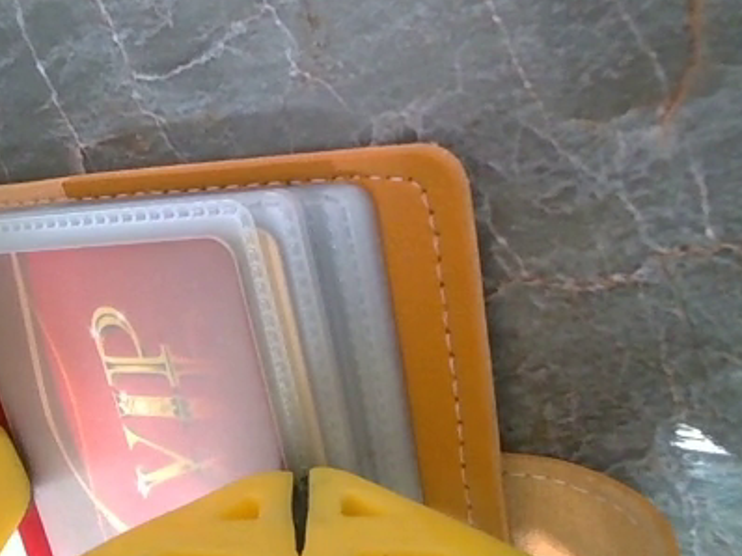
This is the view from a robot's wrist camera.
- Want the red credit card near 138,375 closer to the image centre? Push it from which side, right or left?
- Left
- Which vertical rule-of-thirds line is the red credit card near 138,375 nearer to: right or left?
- Left
